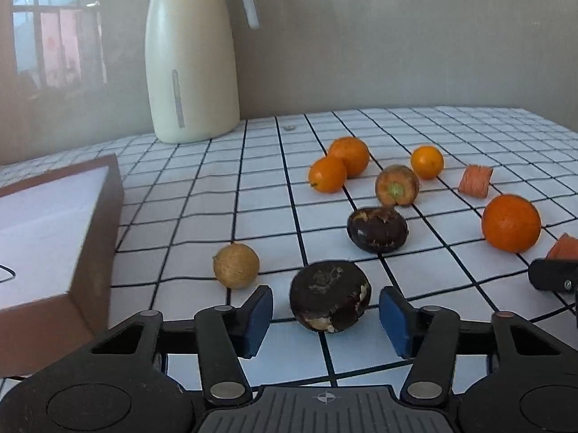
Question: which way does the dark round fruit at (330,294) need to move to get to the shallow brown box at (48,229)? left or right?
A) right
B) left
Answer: B

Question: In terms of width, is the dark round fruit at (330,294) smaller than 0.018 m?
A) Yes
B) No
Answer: B

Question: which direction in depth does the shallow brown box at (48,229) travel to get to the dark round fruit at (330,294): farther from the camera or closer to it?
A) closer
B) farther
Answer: A

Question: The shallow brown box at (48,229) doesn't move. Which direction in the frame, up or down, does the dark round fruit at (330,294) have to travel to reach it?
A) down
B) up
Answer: B

